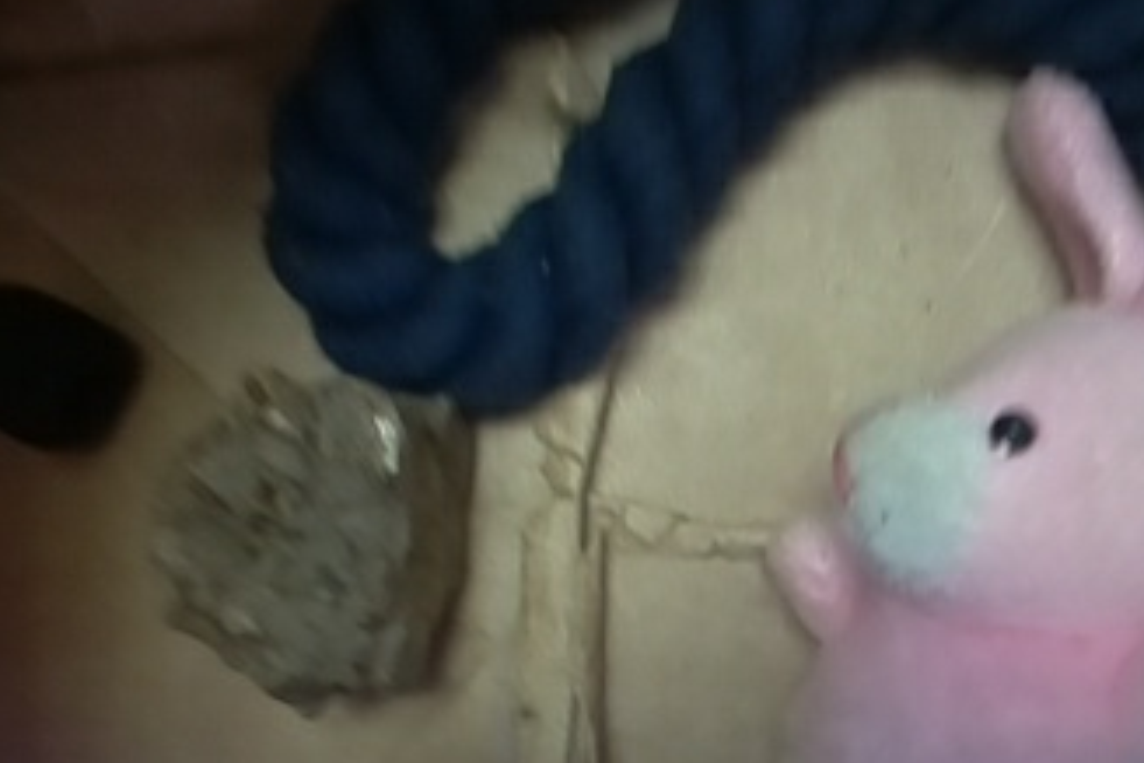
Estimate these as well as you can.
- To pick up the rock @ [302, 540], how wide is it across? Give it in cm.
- roughly 3.3 cm
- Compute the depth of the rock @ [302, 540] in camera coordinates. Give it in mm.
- roughly 114 mm
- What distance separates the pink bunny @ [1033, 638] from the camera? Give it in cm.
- roughly 10.3 cm
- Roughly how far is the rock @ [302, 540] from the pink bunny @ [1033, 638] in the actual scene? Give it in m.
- roughly 0.070 m
